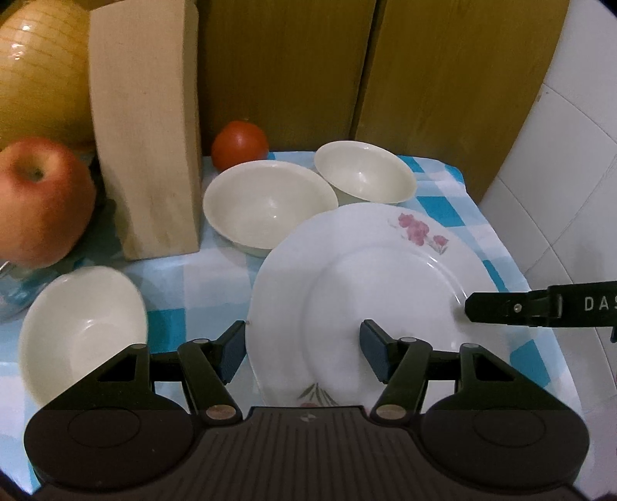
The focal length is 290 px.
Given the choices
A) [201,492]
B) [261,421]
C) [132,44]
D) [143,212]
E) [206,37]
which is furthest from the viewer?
[206,37]

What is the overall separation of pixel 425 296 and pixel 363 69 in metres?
0.30

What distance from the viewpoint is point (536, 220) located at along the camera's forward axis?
1.424ft

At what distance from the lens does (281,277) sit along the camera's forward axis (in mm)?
160

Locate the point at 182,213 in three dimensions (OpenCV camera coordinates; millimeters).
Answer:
(-103, -38, 219)

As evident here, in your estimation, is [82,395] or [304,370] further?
[304,370]

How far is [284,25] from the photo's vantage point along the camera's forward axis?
23.9cm

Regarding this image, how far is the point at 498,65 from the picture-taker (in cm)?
29.8

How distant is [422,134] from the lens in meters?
0.40

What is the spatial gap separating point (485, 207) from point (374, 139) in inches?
14.75

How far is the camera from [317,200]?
27.0 cm

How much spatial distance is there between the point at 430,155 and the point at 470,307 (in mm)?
366

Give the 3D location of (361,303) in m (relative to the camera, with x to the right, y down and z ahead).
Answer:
(0.032, 0.026, 0.169)

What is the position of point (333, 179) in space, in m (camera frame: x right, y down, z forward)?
(0.030, -0.093, 0.322)

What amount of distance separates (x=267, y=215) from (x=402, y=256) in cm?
14.4

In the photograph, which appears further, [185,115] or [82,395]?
[185,115]

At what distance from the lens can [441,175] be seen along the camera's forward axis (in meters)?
0.40

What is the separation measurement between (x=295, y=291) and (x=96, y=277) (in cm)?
15.1

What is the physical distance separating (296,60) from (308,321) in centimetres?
29.6

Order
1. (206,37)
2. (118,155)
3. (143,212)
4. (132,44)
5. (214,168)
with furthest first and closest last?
(214,168) → (206,37) → (143,212) → (118,155) → (132,44)

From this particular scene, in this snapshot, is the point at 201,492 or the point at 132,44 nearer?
the point at 201,492

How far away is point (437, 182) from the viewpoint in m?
0.39

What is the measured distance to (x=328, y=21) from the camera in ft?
0.80
